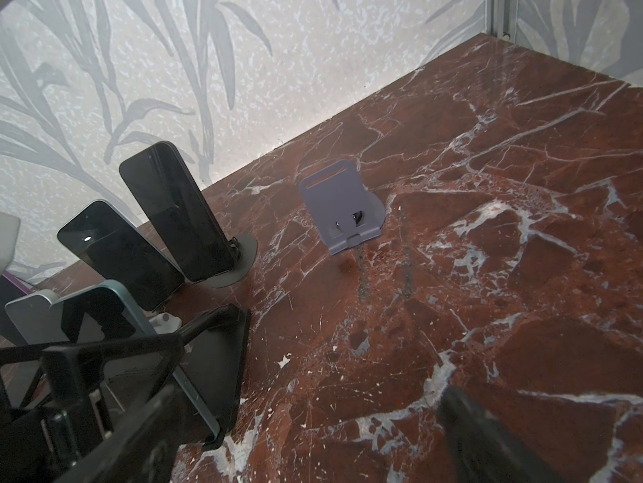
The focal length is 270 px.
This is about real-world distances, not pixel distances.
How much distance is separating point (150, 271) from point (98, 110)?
12.86 inches

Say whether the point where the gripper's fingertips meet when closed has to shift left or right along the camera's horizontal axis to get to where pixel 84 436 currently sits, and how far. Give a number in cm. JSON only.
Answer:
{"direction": "left", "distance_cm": 9.7}

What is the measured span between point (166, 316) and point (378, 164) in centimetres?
33.1

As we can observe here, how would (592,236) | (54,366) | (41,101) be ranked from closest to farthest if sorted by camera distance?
(54,366) → (592,236) → (41,101)

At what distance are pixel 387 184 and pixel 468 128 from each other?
116 millimetres

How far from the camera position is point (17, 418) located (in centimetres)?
11.2

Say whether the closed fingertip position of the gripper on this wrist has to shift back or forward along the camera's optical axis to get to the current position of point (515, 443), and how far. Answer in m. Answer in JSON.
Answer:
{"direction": "back", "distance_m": 0.025}

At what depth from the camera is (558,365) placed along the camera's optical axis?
0.180 meters

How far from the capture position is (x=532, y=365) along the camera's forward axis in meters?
0.185

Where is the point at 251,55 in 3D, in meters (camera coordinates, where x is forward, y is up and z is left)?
(0.462, 0.298, 0.121)

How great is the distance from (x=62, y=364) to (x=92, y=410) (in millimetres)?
24

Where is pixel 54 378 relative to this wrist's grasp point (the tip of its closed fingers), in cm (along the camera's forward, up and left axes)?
(2.3, -0.7, 11.5)

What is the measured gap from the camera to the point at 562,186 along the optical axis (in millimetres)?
250

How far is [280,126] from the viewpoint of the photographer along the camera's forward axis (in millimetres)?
543

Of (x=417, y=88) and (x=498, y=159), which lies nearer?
(x=498, y=159)

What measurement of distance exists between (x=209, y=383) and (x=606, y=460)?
0.949ft

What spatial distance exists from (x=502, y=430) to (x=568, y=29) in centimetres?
53.5

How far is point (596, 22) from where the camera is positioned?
1.168 feet

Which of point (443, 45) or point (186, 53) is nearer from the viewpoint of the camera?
point (186, 53)

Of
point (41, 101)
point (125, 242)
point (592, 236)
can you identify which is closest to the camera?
point (592, 236)

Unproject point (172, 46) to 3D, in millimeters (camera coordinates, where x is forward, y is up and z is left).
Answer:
(434, 299, 244)

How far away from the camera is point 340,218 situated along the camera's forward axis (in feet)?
0.924

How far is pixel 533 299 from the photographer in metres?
0.207

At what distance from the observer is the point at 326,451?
20.0 cm

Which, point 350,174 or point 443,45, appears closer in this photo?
point 350,174

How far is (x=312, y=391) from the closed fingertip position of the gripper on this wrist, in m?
0.152

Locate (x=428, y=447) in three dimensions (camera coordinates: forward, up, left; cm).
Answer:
(18.0, -12.5, -6.9)
